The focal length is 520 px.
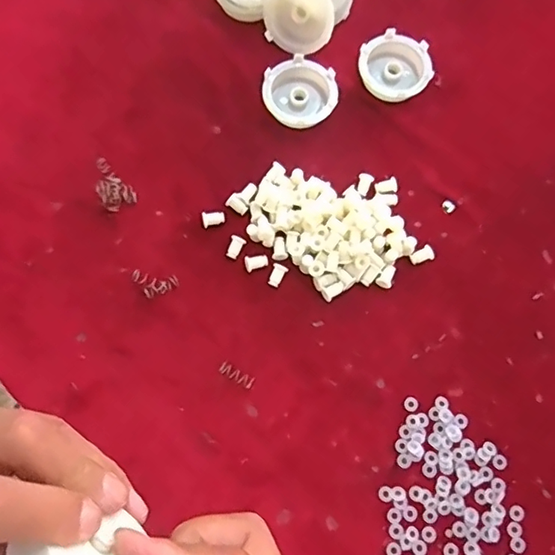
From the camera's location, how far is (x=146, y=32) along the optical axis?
0.44 m

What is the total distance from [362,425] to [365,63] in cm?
28.6

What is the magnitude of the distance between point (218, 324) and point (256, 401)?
60mm

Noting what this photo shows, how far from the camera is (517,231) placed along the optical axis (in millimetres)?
401

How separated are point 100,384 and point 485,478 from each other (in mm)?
268

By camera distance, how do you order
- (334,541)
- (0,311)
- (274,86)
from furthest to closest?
(274,86), (0,311), (334,541)

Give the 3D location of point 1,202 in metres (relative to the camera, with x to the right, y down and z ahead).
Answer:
(-0.209, -0.057, 0.394)

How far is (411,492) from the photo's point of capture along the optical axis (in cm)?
34.8

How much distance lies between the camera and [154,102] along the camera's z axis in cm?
42.4

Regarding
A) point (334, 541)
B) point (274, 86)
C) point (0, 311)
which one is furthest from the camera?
point (274, 86)

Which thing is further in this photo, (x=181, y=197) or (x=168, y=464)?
(x=181, y=197)

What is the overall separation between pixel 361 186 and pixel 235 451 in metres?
0.22

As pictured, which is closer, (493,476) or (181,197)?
(493,476)

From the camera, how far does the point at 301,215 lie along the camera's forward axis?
1.269ft

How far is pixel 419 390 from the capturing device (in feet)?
1.21

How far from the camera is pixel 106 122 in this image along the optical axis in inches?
16.14

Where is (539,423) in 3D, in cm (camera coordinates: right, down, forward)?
(18.3, 10.2, 36.4)

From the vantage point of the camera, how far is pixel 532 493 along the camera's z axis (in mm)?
351

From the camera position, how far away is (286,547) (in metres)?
0.33

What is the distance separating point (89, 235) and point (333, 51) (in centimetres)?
24.4

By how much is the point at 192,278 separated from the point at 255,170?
99mm

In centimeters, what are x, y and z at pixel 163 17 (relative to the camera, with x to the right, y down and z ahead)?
(-9.8, -22.3, 44.8)
